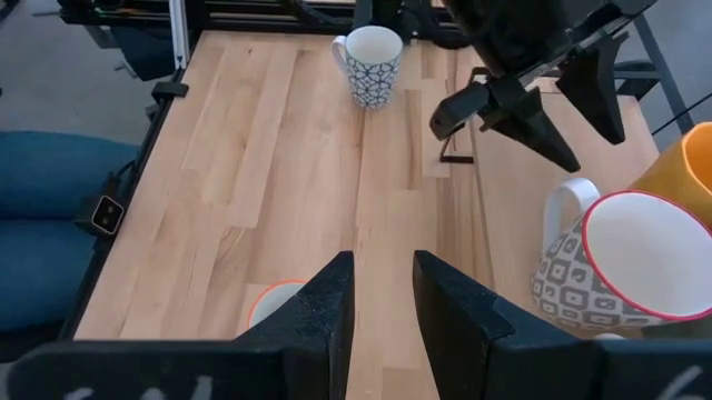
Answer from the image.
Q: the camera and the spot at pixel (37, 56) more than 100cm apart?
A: Yep
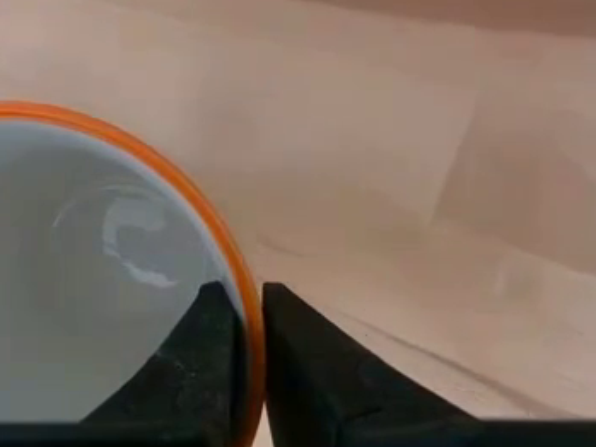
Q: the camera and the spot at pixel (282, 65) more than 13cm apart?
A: Yep
